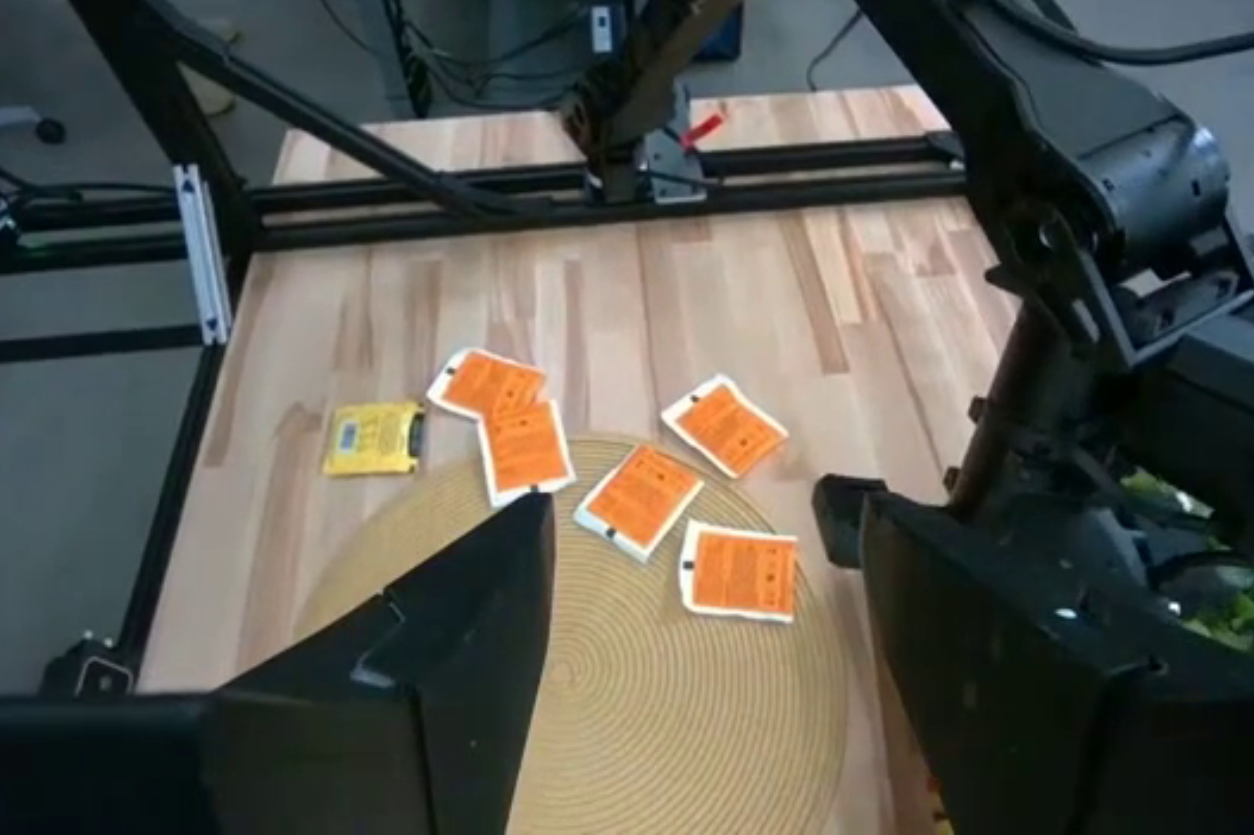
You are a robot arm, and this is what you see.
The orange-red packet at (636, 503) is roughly 6 centimeters across.
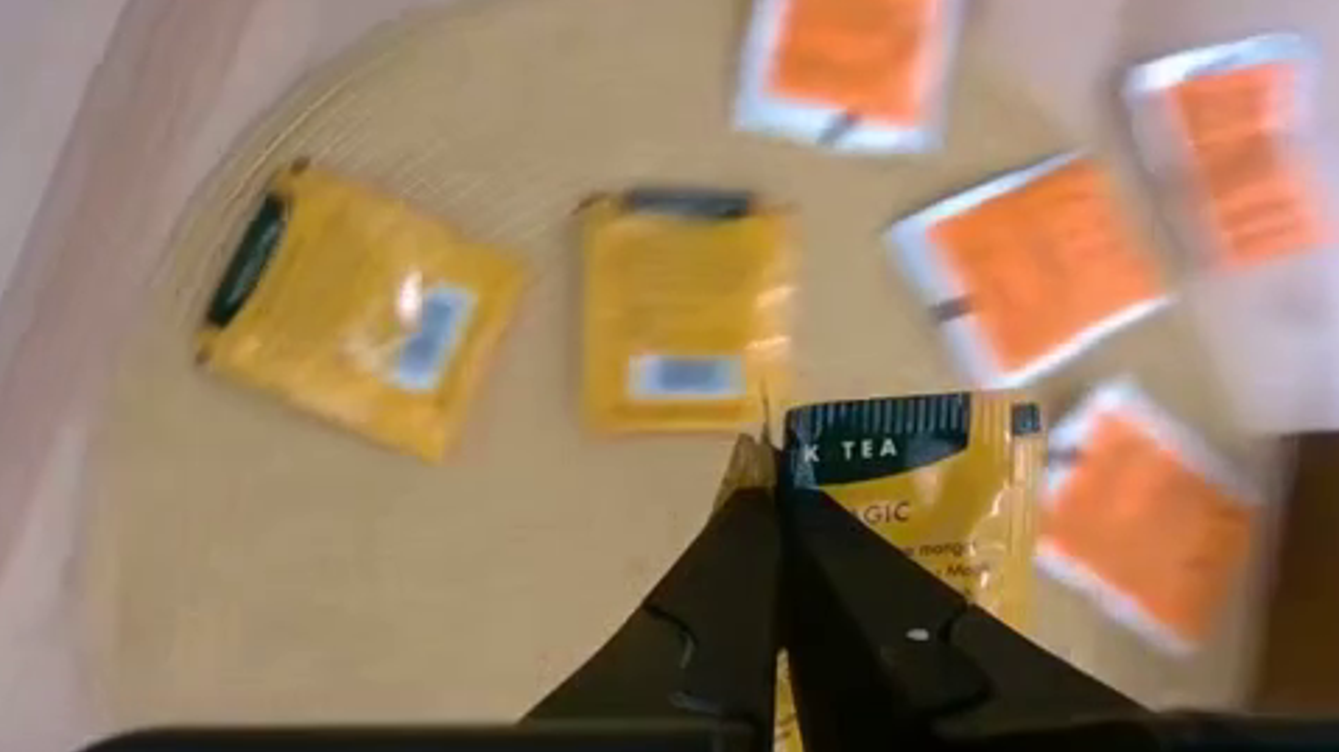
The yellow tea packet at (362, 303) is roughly 8 centimeters across.
